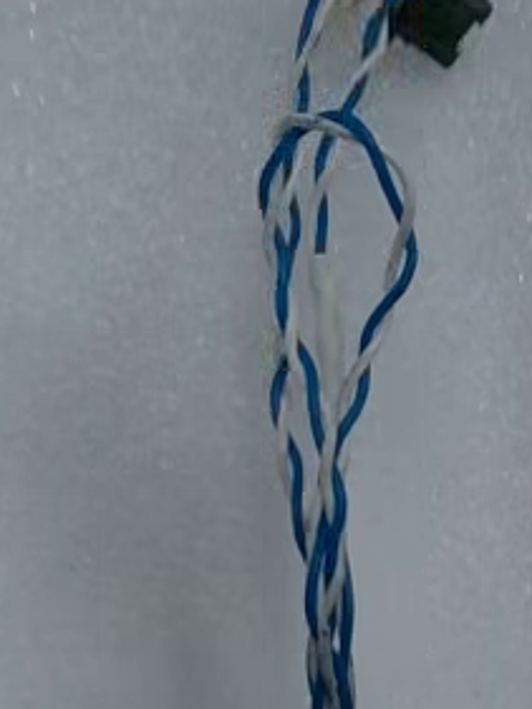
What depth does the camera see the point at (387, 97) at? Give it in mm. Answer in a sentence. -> The camera is separated from the point at (387, 97) by 124mm.
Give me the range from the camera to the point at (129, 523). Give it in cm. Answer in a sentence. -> The camera sees the point at (129, 523) at a depth of 13.0cm.
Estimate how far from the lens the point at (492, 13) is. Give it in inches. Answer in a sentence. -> The point at (492, 13) appears at a camera distance of 4.8in.
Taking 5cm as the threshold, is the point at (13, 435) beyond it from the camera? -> yes
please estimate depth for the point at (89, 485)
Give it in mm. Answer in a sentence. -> The range from the camera to the point at (89, 485) is 129mm.
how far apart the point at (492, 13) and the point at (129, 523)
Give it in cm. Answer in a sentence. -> The real-world distance between the point at (492, 13) and the point at (129, 523) is approximately 7.7cm.
